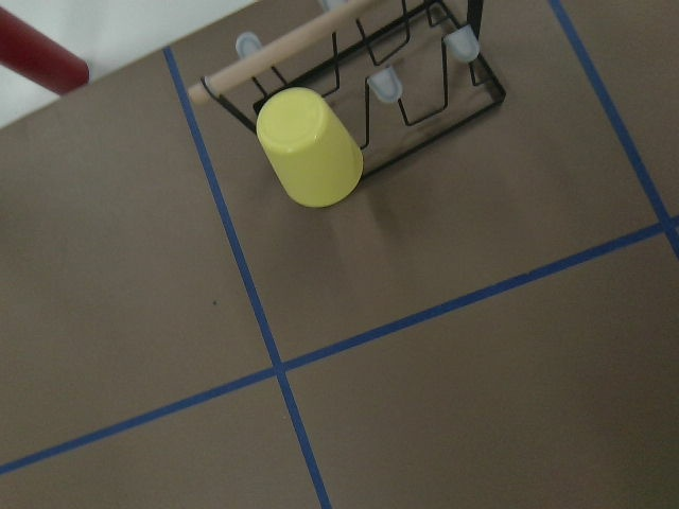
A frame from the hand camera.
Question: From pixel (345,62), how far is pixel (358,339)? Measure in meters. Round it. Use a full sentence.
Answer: A string stretched from pixel (345,62) to pixel (358,339) would measure 0.30 m.

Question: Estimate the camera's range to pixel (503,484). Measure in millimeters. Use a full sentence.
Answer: From the lens, pixel (503,484) is about 470 mm away.

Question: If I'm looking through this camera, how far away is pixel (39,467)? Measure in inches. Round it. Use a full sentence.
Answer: The depth of pixel (39,467) is 22 in.

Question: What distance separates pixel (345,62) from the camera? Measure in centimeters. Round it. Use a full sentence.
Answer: Looking through the camera, pixel (345,62) is about 53 cm away.

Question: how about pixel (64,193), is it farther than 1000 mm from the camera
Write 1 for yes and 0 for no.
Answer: 0

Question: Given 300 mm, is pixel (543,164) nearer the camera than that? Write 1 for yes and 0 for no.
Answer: 0

